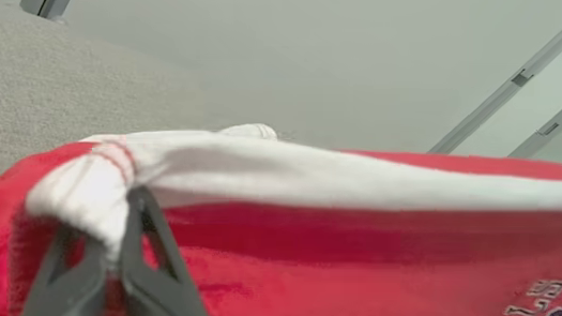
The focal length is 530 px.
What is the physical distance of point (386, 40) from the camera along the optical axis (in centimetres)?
99.5

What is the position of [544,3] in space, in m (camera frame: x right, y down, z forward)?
(0.467, -0.285, 1.112)

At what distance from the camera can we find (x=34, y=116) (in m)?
0.248

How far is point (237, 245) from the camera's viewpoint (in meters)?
0.144

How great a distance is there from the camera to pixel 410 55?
3.460ft

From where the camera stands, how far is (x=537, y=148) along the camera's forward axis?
1.108 meters

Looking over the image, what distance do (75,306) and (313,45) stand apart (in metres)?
0.885

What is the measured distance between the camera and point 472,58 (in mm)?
1142

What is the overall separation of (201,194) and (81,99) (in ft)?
0.708

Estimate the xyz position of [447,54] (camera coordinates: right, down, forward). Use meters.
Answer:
(0.299, -0.196, 1.099)

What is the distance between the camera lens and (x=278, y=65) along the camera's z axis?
92.3 centimetres

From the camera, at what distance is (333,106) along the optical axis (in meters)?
1.069

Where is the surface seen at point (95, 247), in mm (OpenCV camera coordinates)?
(-28, 14, 78)

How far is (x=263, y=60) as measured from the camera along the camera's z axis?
89.6 centimetres
